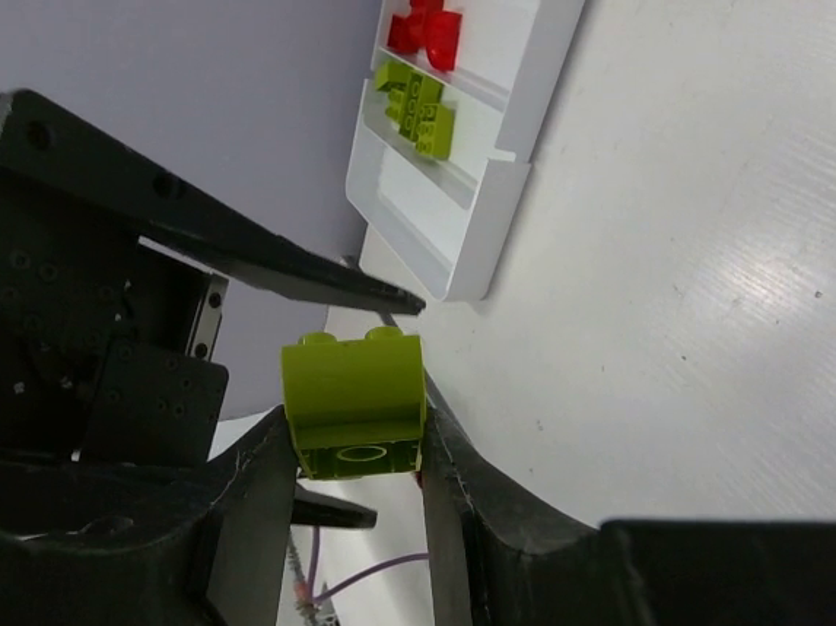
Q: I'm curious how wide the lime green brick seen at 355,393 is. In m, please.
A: 0.031
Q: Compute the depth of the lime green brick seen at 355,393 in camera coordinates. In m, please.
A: 0.126
